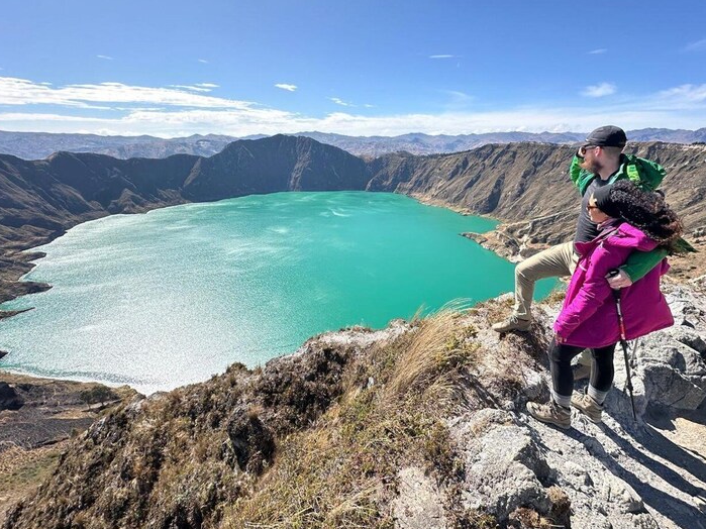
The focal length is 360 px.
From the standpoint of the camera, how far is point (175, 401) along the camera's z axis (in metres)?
11.2

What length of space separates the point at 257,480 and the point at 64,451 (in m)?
12.3

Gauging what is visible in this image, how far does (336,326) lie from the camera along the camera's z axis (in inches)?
2061

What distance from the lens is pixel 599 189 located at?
343 cm

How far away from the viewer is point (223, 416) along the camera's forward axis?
9.63 meters

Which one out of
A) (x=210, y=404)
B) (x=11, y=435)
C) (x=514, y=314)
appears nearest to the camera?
(x=514, y=314)

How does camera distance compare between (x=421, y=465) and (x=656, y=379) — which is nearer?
(x=421, y=465)

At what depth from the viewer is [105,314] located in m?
61.9

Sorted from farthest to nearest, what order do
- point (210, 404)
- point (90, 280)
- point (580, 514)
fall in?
point (90, 280) > point (210, 404) > point (580, 514)

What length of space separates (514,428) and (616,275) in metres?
1.79

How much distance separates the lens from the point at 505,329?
5.50 m

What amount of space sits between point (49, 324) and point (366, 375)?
7536 cm

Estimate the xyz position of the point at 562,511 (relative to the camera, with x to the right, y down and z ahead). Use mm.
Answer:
(1796, 2118, 3065)

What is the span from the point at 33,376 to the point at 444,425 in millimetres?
64045

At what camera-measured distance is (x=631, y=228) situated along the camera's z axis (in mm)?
3110

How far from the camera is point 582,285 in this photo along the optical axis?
355 cm

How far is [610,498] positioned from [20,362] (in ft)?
234

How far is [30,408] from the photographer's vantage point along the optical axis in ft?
135

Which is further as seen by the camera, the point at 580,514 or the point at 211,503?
the point at 211,503

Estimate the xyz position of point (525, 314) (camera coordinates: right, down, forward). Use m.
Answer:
(2.57, 0.75, 5.29)

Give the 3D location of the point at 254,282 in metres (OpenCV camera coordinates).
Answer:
(-19.28, 3.54, 71.60)

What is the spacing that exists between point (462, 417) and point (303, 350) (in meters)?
6.37

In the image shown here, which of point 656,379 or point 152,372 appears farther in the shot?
point 152,372
